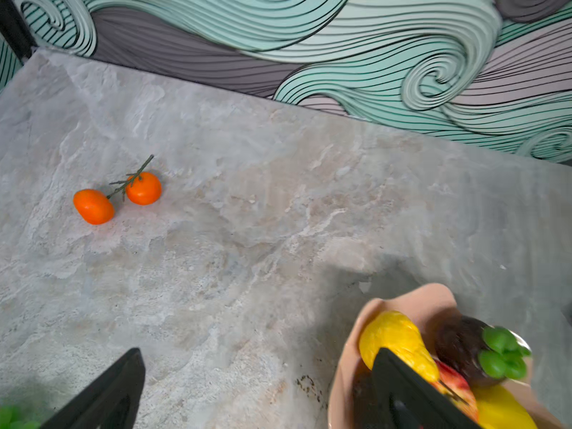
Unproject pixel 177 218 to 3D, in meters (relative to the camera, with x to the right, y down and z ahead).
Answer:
(-0.145, 0.006, 0.306)

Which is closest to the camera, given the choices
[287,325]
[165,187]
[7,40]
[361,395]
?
[361,395]

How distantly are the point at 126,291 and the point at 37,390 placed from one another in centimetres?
10.5

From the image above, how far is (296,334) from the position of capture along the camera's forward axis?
0.285 meters

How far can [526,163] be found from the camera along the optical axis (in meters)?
0.570

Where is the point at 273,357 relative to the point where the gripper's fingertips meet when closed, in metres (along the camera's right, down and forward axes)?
(-0.004, 0.097, 0.175)

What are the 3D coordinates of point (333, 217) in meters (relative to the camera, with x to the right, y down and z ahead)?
(0.069, 0.005, 0.375)

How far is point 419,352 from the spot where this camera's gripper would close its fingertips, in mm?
190

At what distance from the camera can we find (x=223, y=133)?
1.281ft

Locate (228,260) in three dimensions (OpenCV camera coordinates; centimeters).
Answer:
(-7.5, 5.6, 30.1)

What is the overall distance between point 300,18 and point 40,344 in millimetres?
514

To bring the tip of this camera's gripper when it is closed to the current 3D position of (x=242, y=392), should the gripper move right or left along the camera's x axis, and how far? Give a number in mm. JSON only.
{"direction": "left", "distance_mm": 34}

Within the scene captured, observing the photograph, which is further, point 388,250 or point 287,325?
point 388,250

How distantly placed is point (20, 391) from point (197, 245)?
205 millimetres

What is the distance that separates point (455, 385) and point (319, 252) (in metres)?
0.180

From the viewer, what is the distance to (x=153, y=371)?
22.8cm

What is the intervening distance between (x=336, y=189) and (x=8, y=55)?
599mm

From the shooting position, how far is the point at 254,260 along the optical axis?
0.311 meters

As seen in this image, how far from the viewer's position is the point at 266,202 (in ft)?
1.165

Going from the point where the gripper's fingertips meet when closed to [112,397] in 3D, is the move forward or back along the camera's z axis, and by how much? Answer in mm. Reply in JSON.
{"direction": "back", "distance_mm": 27}

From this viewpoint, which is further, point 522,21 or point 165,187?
point 522,21

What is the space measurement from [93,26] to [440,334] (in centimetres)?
64.6

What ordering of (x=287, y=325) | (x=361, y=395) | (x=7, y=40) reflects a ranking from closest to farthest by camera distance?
(x=361, y=395) → (x=287, y=325) → (x=7, y=40)

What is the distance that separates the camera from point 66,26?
37.2 centimetres

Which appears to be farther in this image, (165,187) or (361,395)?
(165,187)

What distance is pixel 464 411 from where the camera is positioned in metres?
0.230

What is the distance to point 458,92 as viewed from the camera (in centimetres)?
49.1
